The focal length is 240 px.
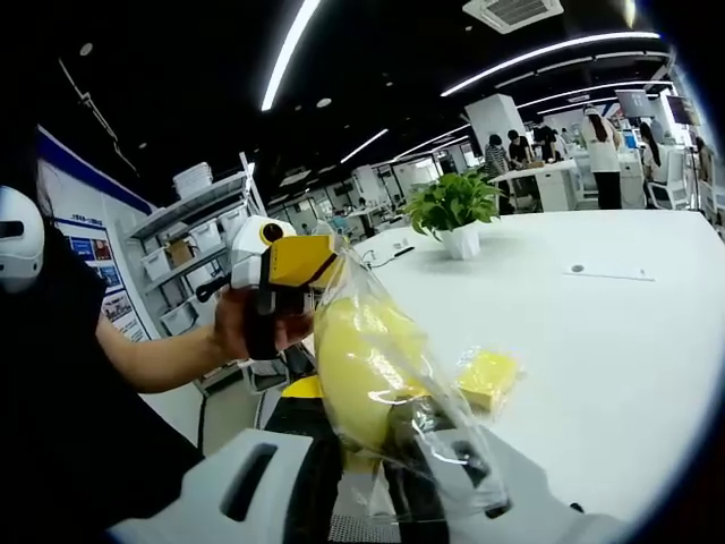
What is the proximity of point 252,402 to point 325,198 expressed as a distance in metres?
4.90

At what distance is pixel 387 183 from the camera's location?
5.62m

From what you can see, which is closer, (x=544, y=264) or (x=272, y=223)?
(x=272, y=223)

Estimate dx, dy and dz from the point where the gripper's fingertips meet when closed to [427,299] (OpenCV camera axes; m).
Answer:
(0.176, 0.041, 0.565)

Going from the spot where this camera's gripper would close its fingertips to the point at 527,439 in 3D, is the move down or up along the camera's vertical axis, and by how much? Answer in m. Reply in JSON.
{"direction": "down", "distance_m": 0.175}

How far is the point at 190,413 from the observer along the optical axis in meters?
1.39

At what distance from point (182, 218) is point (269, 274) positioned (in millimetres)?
2791

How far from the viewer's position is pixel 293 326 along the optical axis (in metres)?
0.23

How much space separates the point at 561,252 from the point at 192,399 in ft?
9.15

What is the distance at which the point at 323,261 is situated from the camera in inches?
4.98

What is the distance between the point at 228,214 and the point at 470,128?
581.7 cm

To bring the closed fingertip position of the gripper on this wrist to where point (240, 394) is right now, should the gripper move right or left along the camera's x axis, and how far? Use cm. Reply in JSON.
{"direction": "left", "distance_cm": 114.9}

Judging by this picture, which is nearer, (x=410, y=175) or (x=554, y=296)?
(x=554, y=296)

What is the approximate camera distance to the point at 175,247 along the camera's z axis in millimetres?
1736

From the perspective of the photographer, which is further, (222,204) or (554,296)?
(222,204)

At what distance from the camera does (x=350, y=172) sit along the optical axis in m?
5.72

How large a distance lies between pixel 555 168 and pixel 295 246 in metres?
3.37

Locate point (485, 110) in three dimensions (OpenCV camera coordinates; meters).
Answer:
(2.790, -3.639, 4.123)

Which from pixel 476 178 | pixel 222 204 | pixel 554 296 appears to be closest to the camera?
pixel 554 296

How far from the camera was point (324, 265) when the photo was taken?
0.13 m

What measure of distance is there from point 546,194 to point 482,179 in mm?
2507

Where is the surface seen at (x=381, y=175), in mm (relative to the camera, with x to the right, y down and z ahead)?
(399, -2258, 5522)

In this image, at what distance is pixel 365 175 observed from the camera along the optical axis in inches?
222.26

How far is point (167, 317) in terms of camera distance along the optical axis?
1633mm

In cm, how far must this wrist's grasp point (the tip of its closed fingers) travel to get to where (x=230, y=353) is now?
20.2

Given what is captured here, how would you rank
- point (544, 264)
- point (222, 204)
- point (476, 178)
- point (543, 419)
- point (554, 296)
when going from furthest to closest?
1. point (222, 204)
2. point (476, 178)
3. point (544, 264)
4. point (554, 296)
5. point (543, 419)

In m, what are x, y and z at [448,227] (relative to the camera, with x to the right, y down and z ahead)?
(0.298, -0.145, 0.812)
